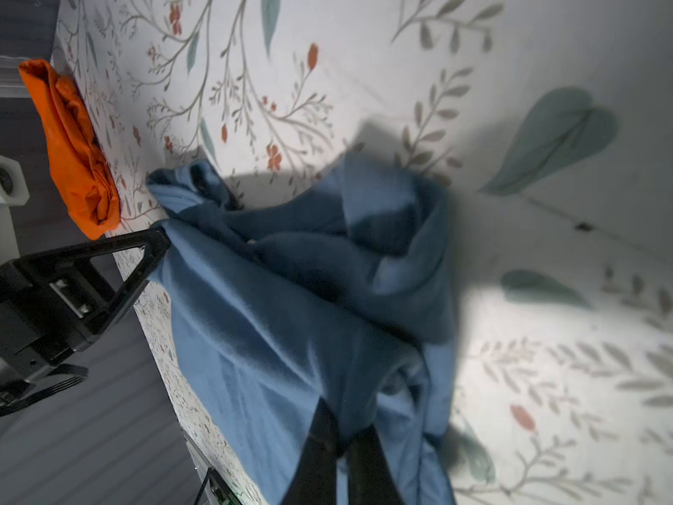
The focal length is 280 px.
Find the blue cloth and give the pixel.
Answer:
(282,306)

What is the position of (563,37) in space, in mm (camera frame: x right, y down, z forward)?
(53, -47, 63)

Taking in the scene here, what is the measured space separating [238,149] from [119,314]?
0.486 ft

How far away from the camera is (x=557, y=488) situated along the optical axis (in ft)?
0.329

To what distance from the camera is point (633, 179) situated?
6.3cm

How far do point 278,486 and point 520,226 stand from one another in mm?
253

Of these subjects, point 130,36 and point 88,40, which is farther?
point 88,40

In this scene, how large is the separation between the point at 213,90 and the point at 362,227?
0.411ft

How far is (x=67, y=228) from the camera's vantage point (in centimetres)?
57.4

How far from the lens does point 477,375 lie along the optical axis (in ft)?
0.354

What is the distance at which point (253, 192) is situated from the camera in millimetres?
173

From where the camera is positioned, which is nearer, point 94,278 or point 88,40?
point 94,278

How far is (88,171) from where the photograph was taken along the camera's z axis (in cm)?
38.2

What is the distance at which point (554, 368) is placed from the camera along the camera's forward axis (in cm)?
8.8

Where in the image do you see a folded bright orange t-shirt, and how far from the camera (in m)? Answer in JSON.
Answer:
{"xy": [73, 152], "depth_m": 0.368}

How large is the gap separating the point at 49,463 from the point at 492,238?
0.881 metres

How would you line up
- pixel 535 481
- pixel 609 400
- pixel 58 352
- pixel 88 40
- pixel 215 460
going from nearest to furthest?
pixel 609 400
pixel 535 481
pixel 58 352
pixel 88 40
pixel 215 460

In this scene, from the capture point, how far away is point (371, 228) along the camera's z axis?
110mm

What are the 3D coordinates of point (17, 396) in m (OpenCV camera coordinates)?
(-0.211, 0.089, 0.197)
